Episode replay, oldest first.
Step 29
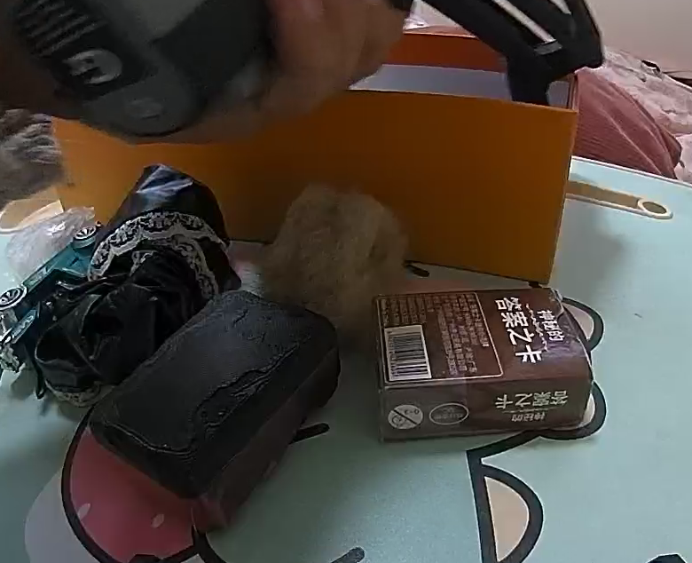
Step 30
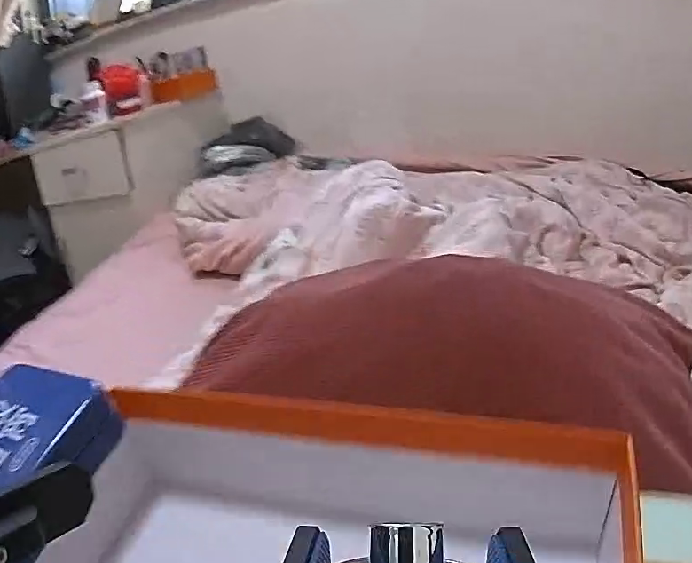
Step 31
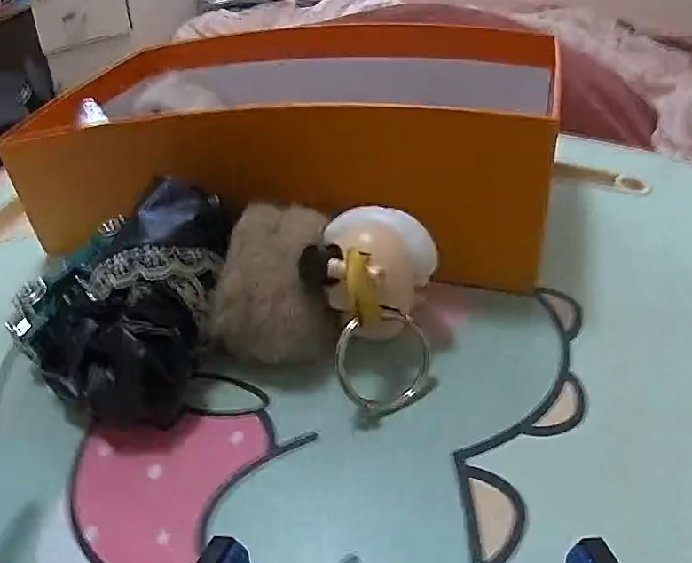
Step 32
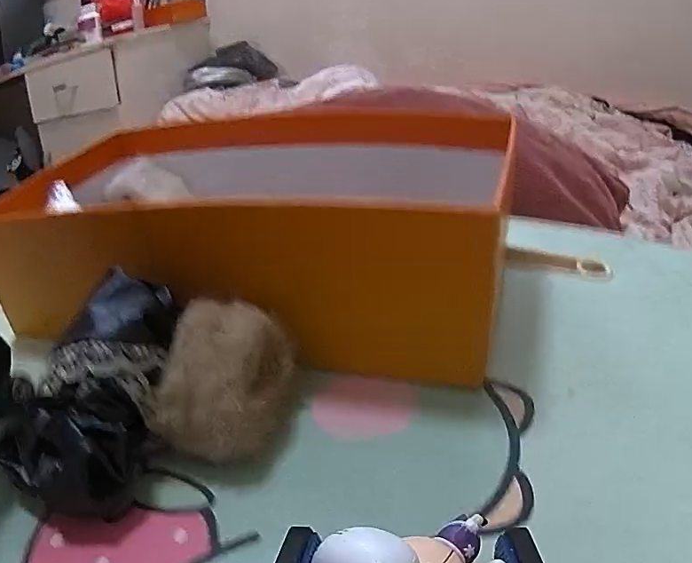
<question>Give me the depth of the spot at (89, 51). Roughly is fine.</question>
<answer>1324 millimetres</answer>
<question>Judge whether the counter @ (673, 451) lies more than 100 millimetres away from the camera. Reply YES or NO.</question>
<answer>YES</answer>
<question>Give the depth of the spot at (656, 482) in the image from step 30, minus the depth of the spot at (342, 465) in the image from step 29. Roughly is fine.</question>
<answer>113 millimetres</answer>
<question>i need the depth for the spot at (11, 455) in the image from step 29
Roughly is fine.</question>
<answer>128 millimetres</answer>
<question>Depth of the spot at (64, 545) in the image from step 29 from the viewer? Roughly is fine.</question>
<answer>105 millimetres</answer>
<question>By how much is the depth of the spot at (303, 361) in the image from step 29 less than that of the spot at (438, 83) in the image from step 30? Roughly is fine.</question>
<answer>1198 millimetres</answer>
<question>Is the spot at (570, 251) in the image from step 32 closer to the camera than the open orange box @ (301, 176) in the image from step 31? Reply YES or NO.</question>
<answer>NO</answer>
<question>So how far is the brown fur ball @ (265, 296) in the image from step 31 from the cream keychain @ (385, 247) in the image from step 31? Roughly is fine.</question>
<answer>39 millimetres</answer>
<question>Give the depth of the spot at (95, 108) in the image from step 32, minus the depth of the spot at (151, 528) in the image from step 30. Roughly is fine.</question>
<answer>1169 millimetres</answer>
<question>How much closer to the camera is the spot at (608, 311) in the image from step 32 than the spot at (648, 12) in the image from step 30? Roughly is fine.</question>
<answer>779 millimetres</answer>
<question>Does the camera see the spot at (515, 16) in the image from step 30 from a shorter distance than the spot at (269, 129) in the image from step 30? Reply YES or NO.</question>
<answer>YES</answer>
